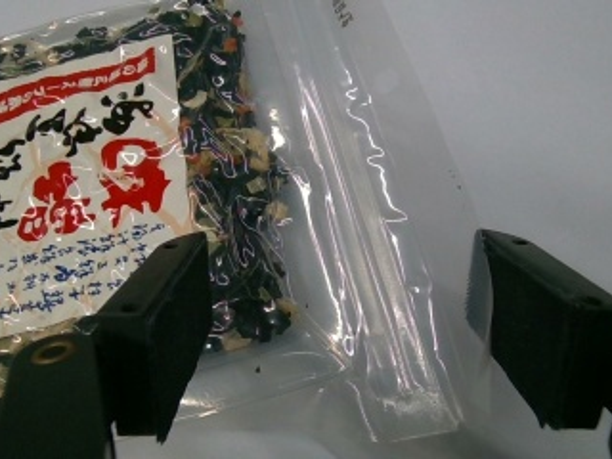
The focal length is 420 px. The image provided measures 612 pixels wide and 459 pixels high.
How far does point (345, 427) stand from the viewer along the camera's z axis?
0.347 feet

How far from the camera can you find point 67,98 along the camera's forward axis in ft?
0.479

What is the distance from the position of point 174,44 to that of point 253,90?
0.033 meters

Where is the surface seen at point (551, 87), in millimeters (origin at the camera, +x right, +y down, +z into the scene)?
(81, -47, 137)

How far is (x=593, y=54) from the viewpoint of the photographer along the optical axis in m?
0.139

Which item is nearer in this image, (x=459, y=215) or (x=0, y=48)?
(x=459, y=215)

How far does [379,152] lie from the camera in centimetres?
13.8

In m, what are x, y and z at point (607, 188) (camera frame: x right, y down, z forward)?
(0.088, -0.012, 0.120)

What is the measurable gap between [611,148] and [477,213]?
4.6cm

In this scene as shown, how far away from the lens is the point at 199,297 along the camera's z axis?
8.5cm

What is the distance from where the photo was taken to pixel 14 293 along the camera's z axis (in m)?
0.121

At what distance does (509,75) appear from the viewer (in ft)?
0.463

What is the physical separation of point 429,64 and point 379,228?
6.7 cm

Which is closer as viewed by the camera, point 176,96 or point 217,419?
point 217,419

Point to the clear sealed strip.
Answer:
(360, 238)

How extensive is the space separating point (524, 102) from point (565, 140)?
0.018 meters

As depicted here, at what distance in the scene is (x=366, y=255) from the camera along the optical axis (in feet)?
0.402

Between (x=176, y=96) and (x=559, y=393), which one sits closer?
(x=559, y=393)
